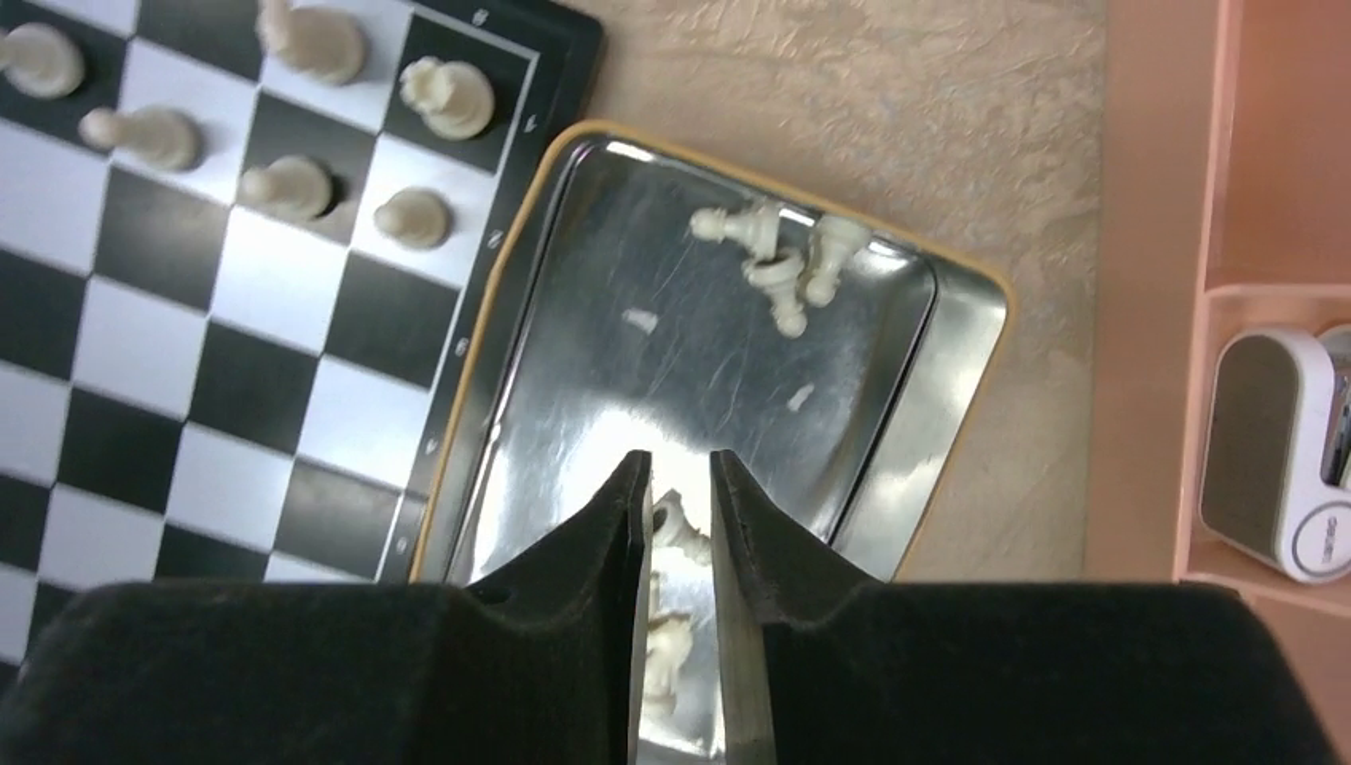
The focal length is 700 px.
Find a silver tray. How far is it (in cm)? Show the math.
Position in the image: (837, 405)
Opposite edges: (475, 338), (929, 497)
Size in pixels = √((929 − 475)² + (497 − 338)²) = 481 px
Actual size ≈ 13.4 cm
Distance = focal length × actual size / size in pixels = 700 × 13.4 / 481 = 19.5 cm
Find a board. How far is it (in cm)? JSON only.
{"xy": [231, 343], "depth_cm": 19.2}
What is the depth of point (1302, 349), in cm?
16.8
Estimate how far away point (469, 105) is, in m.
0.171
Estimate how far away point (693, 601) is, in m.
0.228
